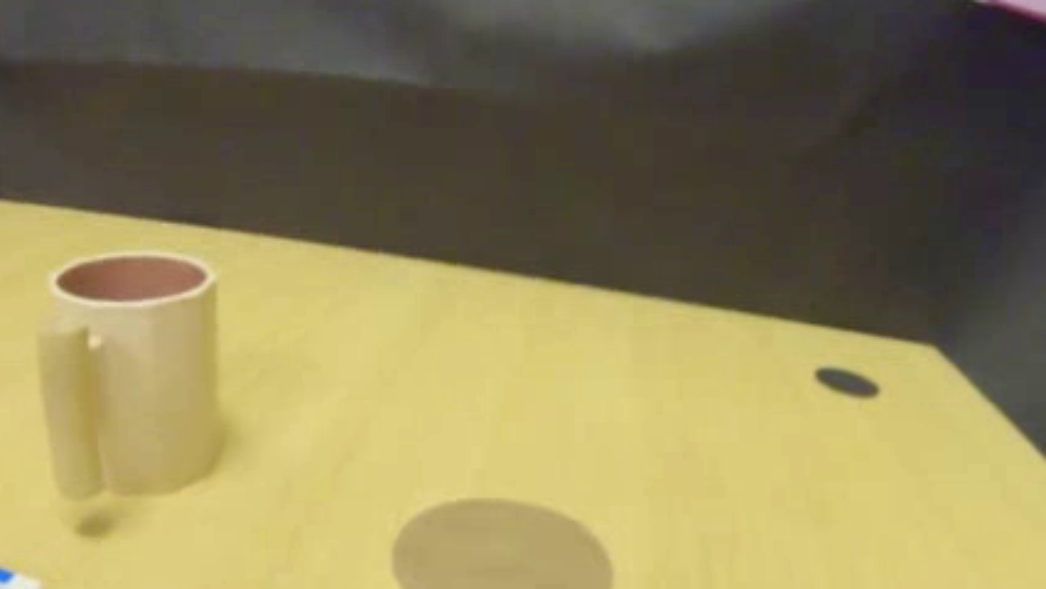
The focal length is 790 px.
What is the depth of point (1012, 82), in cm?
57.9
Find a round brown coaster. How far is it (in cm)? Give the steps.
Position in the image: (504, 568)
Edges: (394, 565), (610, 565)
Apparent span = 610 - 394 = 216 px
Actual span ≈ 9.0 cm
Depth = focal length × actual span / apparent span = 790 × 9.0 / 216 = 32.9 cm
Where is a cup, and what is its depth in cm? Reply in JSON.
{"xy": [111, 388], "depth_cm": 27.9}
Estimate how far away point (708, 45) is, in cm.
61.6
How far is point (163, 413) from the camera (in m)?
0.298
